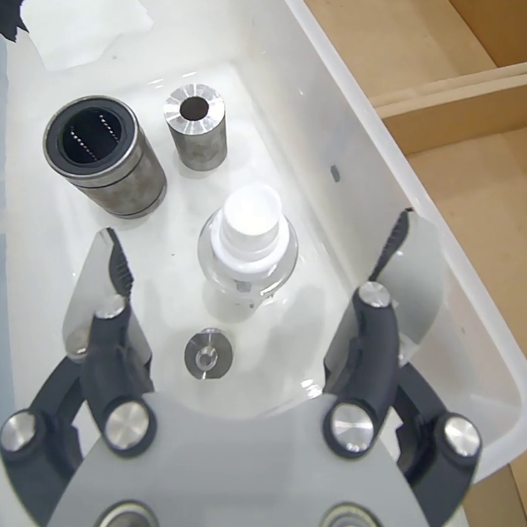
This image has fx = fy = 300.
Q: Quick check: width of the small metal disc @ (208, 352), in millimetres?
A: Approx. 24 millimetres
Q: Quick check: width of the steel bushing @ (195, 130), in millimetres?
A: Approx. 34 millimetres
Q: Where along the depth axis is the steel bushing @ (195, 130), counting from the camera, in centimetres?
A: Approx. 18.2 centimetres
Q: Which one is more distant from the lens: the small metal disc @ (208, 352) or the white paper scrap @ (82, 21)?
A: The white paper scrap
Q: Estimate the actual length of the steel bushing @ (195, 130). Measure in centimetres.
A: Approx. 5.8 centimetres
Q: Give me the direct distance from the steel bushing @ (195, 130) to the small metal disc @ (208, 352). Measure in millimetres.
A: Approx. 126 millimetres
